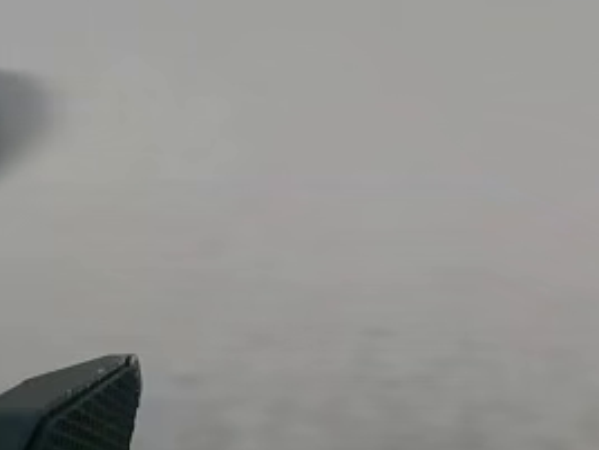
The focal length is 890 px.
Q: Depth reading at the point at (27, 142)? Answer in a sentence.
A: I'd estimate 27 cm.
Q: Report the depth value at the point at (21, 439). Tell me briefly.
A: About 7 cm.
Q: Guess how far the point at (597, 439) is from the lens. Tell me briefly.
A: Maybe 16 cm.
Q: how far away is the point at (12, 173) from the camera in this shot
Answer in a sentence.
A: I'd estimate 25 cm.
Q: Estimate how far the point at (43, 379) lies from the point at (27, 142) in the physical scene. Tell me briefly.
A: Roughly 19 cm.
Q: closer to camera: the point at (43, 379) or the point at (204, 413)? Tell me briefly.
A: Going with the point at (43, 379).
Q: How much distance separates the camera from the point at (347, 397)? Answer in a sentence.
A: The depth is 18 cm.
